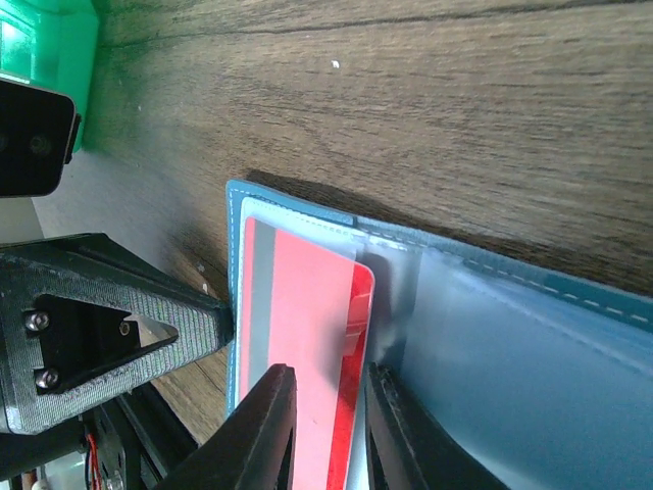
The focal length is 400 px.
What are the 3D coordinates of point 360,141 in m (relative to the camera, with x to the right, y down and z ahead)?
(0.009, -0.026, 0.099)

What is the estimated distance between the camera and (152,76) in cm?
18.3

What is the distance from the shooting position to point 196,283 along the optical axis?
174mm

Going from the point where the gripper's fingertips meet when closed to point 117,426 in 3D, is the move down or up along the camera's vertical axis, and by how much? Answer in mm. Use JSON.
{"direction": "down", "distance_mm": 86}

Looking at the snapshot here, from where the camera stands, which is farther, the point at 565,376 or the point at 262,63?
the point at 262,63

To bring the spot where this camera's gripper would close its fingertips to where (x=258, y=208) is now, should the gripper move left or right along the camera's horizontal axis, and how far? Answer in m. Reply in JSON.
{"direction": "left", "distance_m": 0.021}

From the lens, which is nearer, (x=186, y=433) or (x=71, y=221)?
(x=186, y=433)

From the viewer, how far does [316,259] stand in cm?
10.2

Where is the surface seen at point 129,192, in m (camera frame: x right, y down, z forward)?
(-0.109, -0.029, 0.221)

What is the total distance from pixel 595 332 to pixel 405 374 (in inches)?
1.51

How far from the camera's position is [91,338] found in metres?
0.16

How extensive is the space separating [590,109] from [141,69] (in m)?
0.19

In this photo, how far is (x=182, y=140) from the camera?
0.551 feet

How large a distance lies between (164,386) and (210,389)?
5.6 cm

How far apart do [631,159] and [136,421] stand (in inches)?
11.40

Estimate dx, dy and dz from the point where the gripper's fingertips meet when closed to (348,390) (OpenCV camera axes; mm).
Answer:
(4, 2, 4)

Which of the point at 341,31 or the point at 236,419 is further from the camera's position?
the point at 341,31

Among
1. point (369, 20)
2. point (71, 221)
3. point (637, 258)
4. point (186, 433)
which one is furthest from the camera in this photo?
point (71, 221)

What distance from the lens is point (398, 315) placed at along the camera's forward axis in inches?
3.44

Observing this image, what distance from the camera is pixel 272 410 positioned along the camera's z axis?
73 millimetres

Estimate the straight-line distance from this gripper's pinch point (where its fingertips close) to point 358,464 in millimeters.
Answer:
23

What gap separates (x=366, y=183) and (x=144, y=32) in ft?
0.50

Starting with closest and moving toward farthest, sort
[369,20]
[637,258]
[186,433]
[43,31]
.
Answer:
1. [637,258]
2. [369,20]
3. [43,31]
4. [186,433]

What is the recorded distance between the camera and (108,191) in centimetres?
24.8

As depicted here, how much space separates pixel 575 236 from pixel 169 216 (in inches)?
6.51

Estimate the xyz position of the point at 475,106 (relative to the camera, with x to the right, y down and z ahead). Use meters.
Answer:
(0.029, -0.027, 0.077)

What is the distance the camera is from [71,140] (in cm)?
16.8
